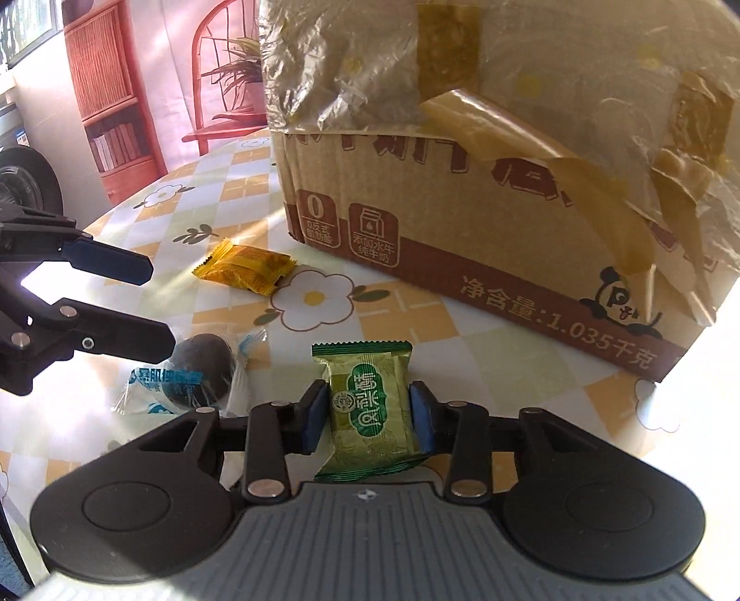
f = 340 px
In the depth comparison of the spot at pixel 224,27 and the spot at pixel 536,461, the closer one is the spot at pixel 536,461.
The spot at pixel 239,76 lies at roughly 624 millimeters from the camera.
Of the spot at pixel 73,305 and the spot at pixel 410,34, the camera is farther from the spot at pixel 410,34.
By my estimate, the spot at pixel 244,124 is 712 millimeters from the camera.
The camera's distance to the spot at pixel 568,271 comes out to 151 millimeters.
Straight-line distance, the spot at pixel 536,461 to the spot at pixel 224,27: 865 millimeters.
